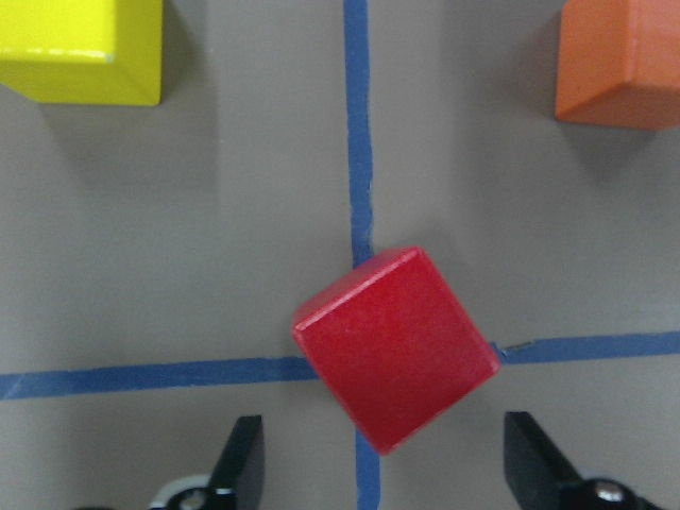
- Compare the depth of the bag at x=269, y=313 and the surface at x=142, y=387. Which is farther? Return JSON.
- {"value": null}
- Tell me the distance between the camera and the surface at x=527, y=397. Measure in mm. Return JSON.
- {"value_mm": 208}
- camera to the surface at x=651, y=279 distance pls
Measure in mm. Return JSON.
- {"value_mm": 211}
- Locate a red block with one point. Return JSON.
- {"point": [395, 346]}
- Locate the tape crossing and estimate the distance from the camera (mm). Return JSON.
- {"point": [289, 369], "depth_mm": 200}
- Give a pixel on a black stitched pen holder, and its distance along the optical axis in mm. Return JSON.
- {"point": null, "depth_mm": null}
